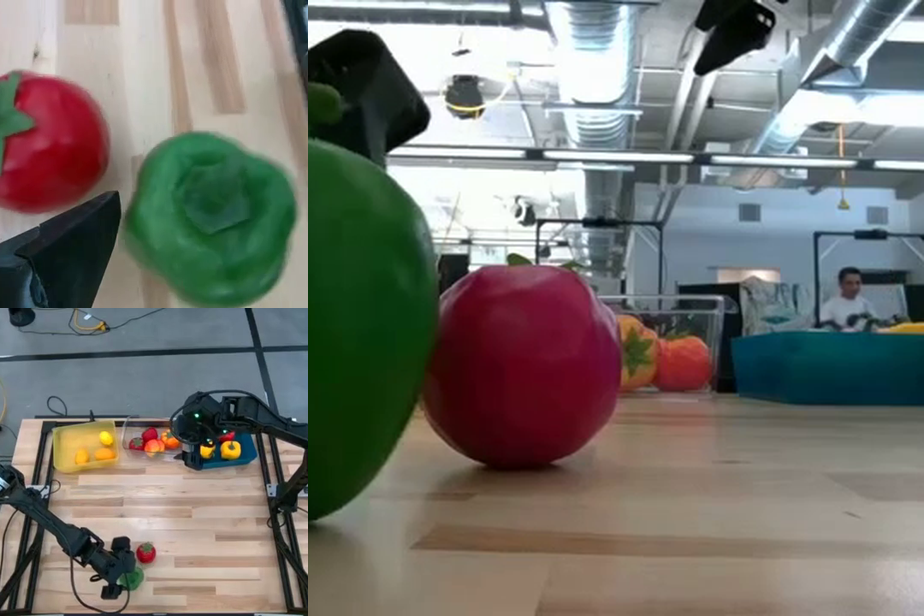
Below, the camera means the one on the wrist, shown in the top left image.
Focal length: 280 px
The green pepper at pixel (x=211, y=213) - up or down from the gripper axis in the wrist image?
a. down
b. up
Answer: a. down
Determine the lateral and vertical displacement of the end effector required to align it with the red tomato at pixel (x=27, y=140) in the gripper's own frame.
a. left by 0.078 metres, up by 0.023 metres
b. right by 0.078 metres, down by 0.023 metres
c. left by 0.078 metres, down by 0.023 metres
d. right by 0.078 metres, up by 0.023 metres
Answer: a. left by 0.078 metres, up by 0.023 metres
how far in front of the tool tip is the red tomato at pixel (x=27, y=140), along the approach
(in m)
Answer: 0.010 metres.
